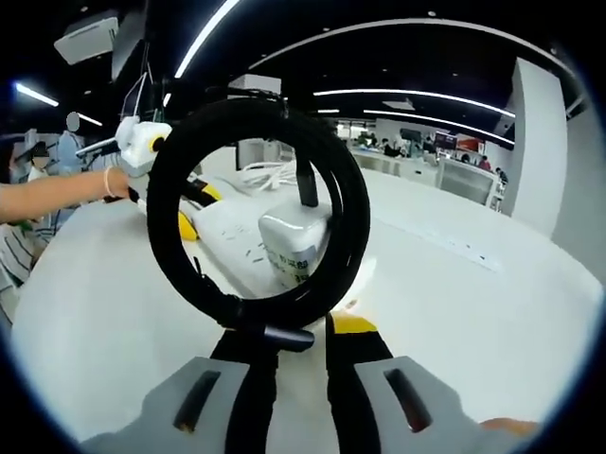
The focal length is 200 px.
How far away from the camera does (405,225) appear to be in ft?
1.055

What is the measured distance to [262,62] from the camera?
3.221 meters

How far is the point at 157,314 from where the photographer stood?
0.391 ft

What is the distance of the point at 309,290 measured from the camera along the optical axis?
9.6cm

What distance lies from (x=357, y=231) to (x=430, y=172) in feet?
7.189

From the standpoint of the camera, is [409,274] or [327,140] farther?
[409,274]

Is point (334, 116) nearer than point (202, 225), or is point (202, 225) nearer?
point (202, 225)

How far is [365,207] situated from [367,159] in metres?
2.709

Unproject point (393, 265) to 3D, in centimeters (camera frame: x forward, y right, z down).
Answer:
(20.9, 10.6, 4.4)

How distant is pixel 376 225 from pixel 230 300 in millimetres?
280

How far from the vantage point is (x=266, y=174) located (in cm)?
43.9

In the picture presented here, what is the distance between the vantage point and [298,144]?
0.075 meters

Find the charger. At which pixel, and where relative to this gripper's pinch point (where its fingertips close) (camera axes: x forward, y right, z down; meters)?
(294, 244), offset (-0.025, -0.015, -0.046)

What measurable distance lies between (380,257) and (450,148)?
198.63 inches

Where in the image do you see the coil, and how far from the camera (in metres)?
(180, 255), 0.073 metres

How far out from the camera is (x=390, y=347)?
113mm

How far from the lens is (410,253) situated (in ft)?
0.768

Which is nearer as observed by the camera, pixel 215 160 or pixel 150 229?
pixel 150 229

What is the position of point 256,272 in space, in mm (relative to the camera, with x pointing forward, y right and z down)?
(160, -37, 38)

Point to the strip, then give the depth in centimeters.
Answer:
[232, 232], 20.5 centimeters
